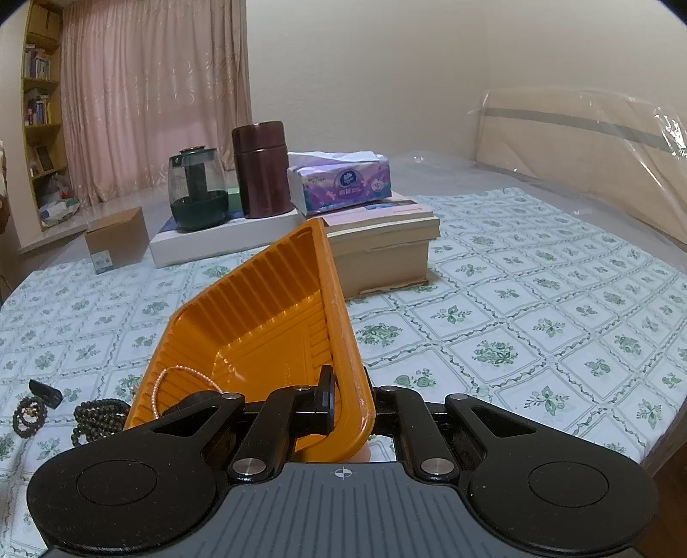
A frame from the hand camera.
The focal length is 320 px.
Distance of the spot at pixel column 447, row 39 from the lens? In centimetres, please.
126.2 cm from the camera.
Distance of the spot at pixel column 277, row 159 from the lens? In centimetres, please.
59.1 cm from the camera.
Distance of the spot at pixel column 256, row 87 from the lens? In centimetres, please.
118.8 cm from the camera.
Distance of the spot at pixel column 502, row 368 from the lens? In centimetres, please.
29.9 cm from the camera.
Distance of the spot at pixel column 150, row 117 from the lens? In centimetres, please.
163.5 cm from the camera.
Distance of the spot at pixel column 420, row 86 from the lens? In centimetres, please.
138.1 cm from the camera.
